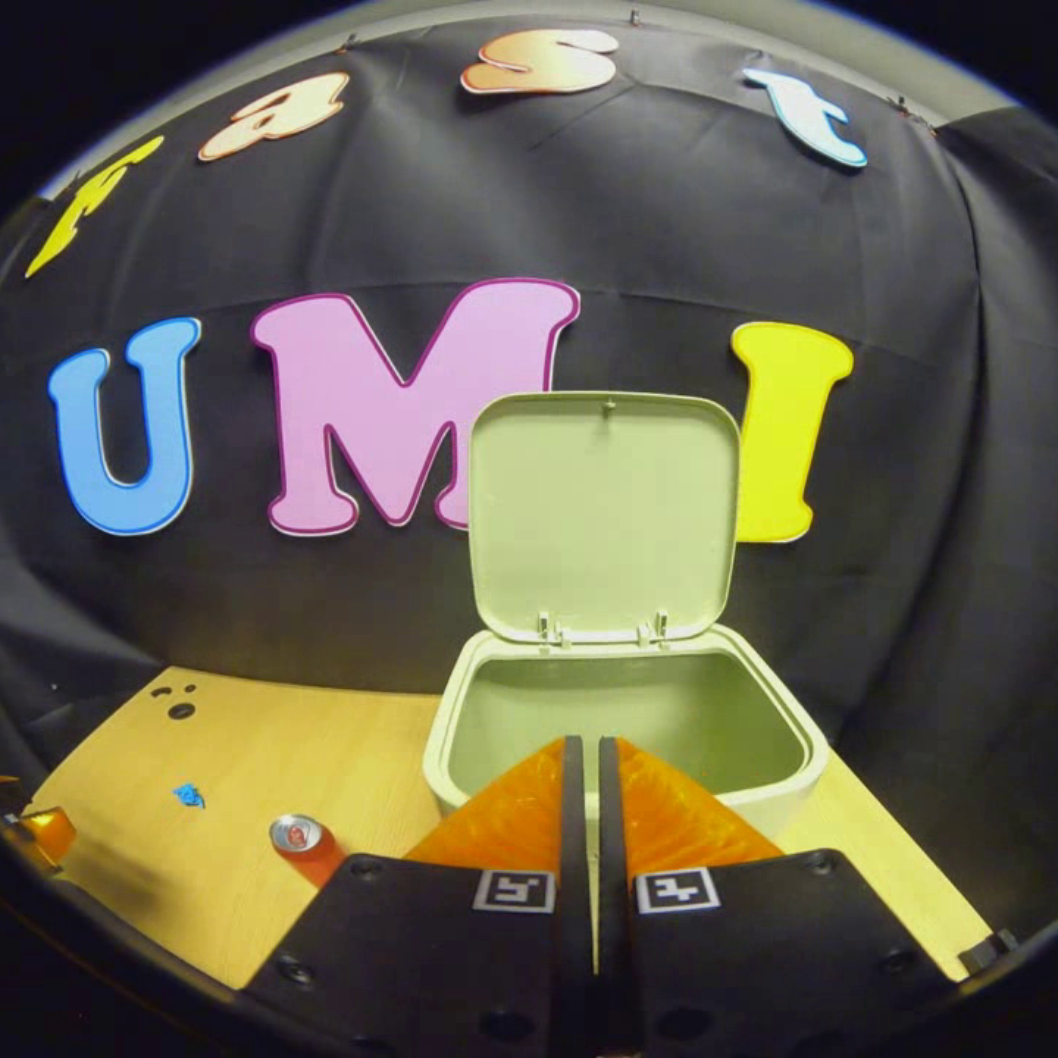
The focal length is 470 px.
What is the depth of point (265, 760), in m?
0.46
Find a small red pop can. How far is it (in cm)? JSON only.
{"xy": [307, 847], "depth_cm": 25.7}
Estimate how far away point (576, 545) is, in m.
0.32
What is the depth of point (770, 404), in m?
0.47
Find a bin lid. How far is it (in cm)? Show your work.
Position in the image: (601, 468)
Opposite edges: (469, 516), (736, 516)
Size in the image = 736 − 469 = 267 px
Actual size ≈ 18.7 cm
Distance from the camera = focal length × actual size ÷ size in the image = 470 × 18.7 ÷ 267 = 32.9 cm
